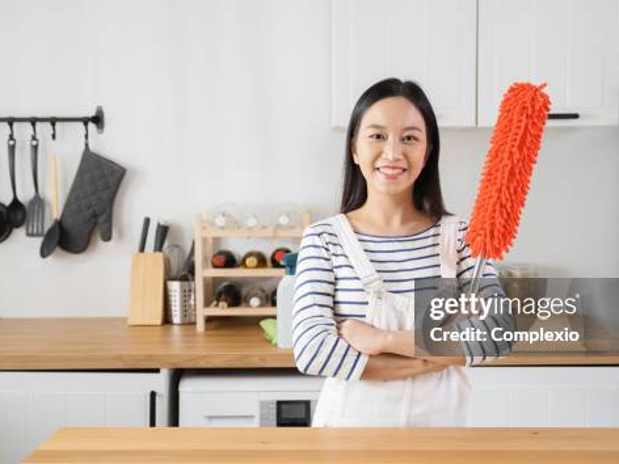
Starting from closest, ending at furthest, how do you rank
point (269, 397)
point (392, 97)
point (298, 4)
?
point (392, 97) < point (269, 397) < point (298, 4)

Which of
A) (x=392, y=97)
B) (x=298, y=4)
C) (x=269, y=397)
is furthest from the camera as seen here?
(x=298, y=4)

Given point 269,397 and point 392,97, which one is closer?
point 392,97

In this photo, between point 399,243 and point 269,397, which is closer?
point 399,243

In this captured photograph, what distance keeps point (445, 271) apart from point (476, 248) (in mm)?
394

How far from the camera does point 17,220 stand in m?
2.58

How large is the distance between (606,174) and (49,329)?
1929mm

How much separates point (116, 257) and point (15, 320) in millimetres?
389

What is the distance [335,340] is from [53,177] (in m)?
1.58

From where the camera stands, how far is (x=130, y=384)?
2051 millimetres

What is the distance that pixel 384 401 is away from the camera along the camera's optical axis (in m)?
1.30

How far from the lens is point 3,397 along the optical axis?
207 cm

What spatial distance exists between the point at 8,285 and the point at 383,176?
1744mm

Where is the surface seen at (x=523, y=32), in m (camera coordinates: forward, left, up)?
(2.21, -0.65, 0.60)

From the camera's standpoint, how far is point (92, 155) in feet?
8.34

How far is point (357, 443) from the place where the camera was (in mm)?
1064

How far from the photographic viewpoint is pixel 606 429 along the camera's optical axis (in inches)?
44.7

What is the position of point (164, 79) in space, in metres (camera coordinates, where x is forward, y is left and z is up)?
(2.56, 0.49, 0.52)

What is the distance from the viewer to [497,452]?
1026mm

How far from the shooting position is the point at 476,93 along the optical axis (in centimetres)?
224

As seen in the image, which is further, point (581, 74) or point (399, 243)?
point (581, 74)

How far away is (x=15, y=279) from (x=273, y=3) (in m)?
1.30

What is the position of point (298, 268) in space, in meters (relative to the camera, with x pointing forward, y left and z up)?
(1.40, 0.02, -0.07)
